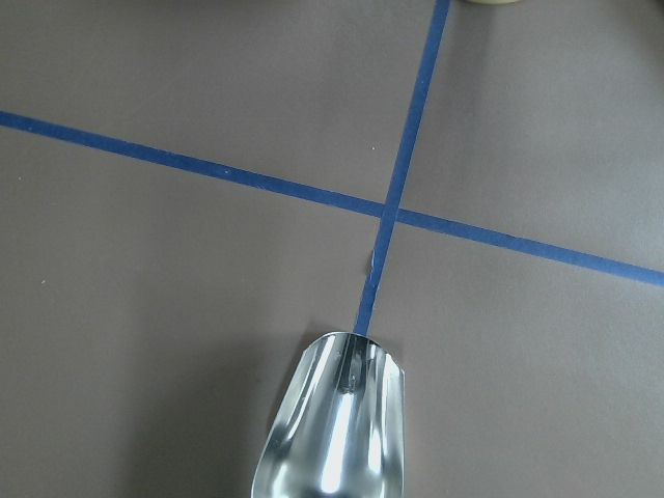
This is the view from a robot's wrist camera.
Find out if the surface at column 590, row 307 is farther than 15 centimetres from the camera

yes

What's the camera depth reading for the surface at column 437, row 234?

34.0 centimetres

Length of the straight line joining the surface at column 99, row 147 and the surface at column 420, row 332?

26.0 centimetres

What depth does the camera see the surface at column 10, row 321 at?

33.5 centimetres

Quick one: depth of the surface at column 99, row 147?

33.3 centimetres

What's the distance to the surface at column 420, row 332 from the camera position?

34.2 centimetres

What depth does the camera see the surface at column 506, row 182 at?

34.0 centimetres

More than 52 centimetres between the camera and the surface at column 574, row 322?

no

